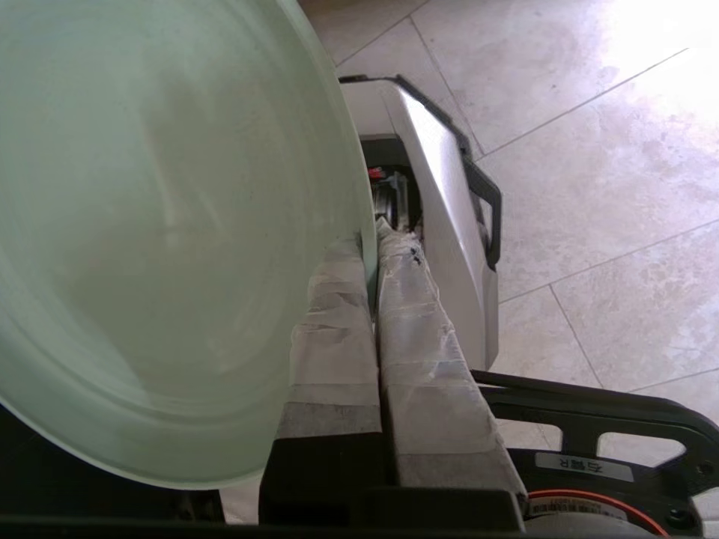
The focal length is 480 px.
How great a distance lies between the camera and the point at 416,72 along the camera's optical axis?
1.017 m

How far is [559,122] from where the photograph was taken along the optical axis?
3.247 ft

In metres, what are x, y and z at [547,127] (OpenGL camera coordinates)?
(0.379, 0.287, -0.999)

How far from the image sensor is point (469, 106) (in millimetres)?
1022

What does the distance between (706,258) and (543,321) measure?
34.4 centimetres

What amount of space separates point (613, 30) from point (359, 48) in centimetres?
48.1

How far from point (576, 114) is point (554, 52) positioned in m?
0.128

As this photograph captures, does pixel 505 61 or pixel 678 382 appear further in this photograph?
pixel 678 382

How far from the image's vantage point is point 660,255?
104.6cm

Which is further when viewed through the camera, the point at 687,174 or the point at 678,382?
the point at 678,382

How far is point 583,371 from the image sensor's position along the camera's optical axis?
1201 mm

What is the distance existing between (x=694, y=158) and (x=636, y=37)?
0.257m

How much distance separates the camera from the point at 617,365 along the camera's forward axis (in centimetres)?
117.2

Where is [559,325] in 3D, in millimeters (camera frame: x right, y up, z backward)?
(470, -132, -1167)

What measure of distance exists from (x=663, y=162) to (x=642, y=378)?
0.509 m

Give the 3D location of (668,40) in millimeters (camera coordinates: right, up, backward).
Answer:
(547, 407, -888)

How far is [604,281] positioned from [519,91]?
17.98 inches

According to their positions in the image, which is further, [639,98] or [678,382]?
[678,382]

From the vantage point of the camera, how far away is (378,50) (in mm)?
1022

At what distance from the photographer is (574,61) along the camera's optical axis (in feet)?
3.084

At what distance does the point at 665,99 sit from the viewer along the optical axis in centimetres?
92.7
